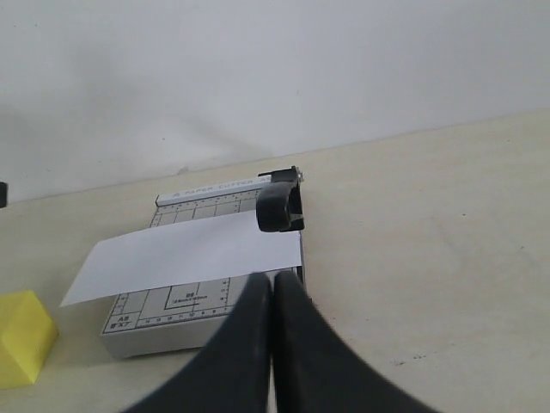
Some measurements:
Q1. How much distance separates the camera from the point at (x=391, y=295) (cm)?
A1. About 39 centimetres.

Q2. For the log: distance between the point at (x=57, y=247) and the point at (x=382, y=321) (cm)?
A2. About 46 centimetres.

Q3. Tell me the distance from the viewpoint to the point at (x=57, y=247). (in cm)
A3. About 60 centimetres.

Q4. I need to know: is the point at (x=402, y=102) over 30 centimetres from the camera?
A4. Yes.

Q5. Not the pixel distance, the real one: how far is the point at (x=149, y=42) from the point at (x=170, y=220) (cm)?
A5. About 26 centimetres.

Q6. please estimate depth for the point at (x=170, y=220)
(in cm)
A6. About 53 centimetres.

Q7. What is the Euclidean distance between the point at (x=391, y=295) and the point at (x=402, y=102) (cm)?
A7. About 34 centimetres.

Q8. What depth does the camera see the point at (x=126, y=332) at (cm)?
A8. About 37 centimetres.

